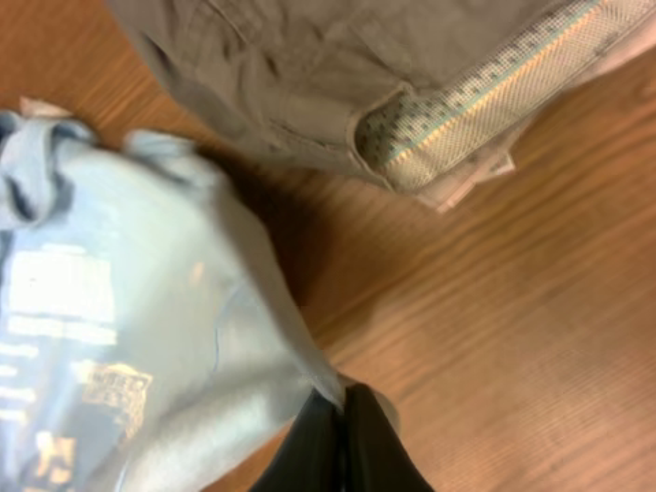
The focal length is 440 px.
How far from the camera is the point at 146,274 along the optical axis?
33.2 centimetres

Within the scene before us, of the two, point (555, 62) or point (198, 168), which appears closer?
point (555, 62)

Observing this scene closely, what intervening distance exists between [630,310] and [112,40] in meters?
0.391

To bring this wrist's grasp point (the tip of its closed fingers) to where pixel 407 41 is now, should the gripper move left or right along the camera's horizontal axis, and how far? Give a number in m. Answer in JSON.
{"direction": "right", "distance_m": 0.032}

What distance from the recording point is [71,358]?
361 millimetres

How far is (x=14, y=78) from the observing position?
1.110 ft

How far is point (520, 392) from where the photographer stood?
291 millimetres

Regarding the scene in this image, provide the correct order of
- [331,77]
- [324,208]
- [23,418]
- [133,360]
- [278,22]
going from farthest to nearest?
1. [23,418]
2. [133,360]
3. [324,208]
4. [278,22]
5. [331,77]

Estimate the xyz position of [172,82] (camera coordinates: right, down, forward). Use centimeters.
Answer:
(-8.2, -8.6, 23.5)

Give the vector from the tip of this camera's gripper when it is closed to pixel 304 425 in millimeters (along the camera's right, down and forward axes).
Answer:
(-6, -5, -23)

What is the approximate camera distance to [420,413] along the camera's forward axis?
309 mm

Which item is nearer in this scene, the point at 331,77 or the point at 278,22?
the point at 331,77

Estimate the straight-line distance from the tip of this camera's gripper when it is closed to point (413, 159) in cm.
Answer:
13.3

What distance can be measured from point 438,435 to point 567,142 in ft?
0.695

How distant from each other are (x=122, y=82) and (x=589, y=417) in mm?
394

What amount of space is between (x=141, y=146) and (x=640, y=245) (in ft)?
1.103

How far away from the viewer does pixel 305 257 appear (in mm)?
310

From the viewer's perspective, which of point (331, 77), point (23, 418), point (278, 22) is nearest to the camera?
point (331, 77)

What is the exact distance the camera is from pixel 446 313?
29.4 centimetres

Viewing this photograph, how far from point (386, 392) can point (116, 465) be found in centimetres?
22.6

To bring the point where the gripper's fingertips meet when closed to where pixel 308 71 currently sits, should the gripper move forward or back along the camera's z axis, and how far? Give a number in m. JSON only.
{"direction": "forward", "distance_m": 0.086}

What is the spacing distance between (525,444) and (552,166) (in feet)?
0.611

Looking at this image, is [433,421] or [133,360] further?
[133,360]

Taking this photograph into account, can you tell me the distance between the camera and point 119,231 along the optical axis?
0.331m

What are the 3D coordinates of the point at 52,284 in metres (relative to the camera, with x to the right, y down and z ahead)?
(-0.218, 0.031, 0.355)

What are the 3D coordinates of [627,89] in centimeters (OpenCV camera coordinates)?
(17.3, -9.0, 24.8)

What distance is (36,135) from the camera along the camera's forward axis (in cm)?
31.8
